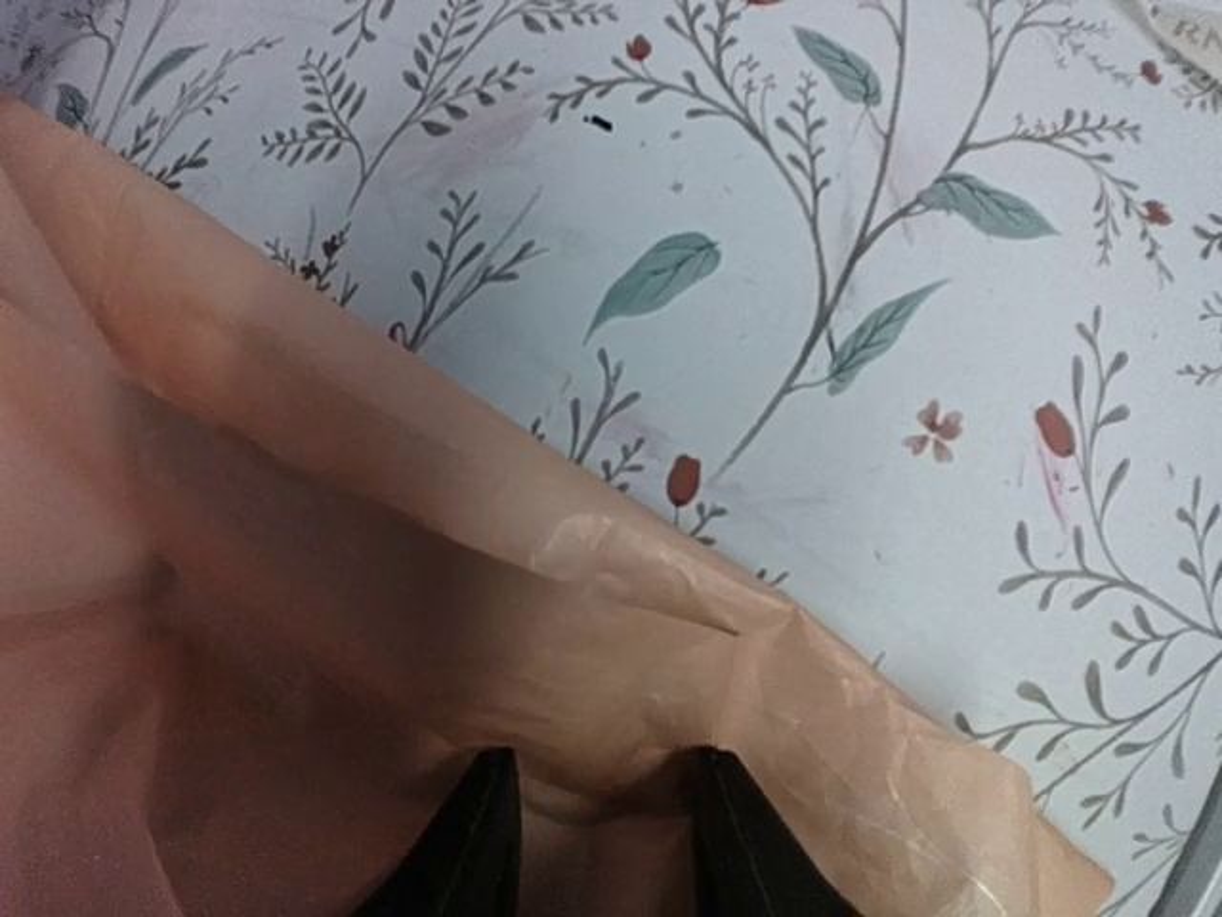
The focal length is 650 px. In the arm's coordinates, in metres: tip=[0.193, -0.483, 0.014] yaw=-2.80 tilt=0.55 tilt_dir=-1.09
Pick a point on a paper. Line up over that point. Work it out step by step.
Paper: pixel (302, 577)
Going straight down, the gripper lands at: (609, 773)
Offset right in the image: about -0.053 m
Offset up in the image: about 0.030 m
Image right, in the arm's axes = (cos(yaw), sin(yaw)) = (cos(-2.80), sin(-2.80)) = (-0.942, -0.335)
Image up, in the arm's axes = (-sin(yaw), cos(yaw)) = (0.335, -0.942)
Move = offset right * image right + offset up * image up = -0.053 * (-0.942, -0.335) + 0.030 * (0.335, -0.942) = (0.060, -0.011) m
New position = tip + move = (0.193, -0.483) + (0.060, -0.011) = (0.253, -0.494) m
Length of the move = sqrt(0.060^2 + (-0.011)^2) = 0.061 m
Lined up to begin with (within 0.02 m)? 0.061 >= 0.02, so no
